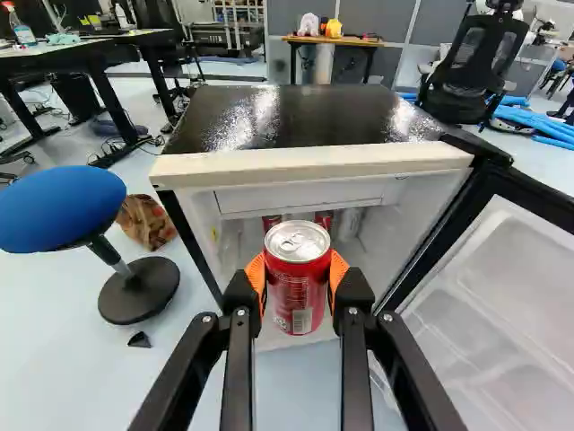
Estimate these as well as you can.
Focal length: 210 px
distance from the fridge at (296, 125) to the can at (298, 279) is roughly 28.7cm
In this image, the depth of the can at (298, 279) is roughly 16.6cm.
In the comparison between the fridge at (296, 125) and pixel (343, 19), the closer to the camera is the fridge at (296, 125).
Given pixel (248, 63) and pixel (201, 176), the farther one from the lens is pixel (248, 63).
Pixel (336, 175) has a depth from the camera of 28.4cm.
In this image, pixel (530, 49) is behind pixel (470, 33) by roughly 97.1cm.
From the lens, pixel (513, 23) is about 110.9cm away.
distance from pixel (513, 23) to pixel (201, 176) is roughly 190.9cm
